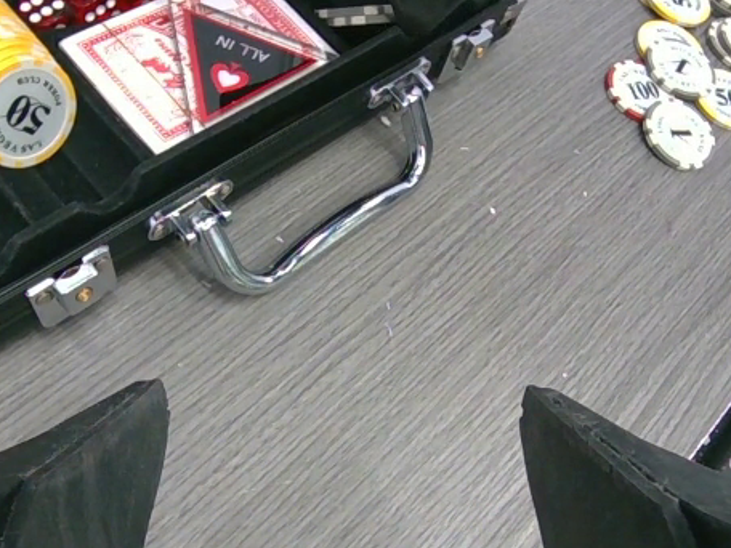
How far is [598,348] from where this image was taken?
285 millimetres

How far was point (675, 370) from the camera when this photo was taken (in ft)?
0.95

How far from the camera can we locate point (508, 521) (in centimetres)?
24.2

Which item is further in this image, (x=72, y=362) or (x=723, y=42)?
(x=723, y=42)

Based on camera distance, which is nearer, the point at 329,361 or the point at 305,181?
the point at 329,361

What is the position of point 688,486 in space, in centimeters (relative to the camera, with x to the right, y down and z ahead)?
(4.1, 2.7, 8.6)

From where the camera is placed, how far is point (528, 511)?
24.5 centimetres

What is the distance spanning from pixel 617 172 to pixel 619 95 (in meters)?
0.05

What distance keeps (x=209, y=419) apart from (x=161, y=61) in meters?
0.14

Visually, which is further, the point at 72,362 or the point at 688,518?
the point at 72,362

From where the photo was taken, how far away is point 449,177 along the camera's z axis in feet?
1.01

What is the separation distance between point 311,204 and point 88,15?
0.372ft

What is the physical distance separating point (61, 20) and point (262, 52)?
0.08m

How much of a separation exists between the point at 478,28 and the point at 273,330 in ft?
0.53

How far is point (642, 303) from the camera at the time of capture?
0.30 meters

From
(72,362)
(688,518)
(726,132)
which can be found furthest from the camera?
(726,132)

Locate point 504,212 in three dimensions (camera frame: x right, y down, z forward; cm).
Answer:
(6.1, -2.7, 30.7)

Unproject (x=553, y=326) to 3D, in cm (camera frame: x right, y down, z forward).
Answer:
(7.7, 2.2, 28.5)

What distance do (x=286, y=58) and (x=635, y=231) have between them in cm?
17.4

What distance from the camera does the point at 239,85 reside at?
0.852ft

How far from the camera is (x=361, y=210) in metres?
0.28

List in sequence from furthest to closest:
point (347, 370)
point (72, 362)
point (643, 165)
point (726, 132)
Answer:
point (726, 132) → point (643, 165) → point (347, 370) → point (72, 362)

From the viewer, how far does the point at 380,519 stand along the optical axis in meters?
0.23
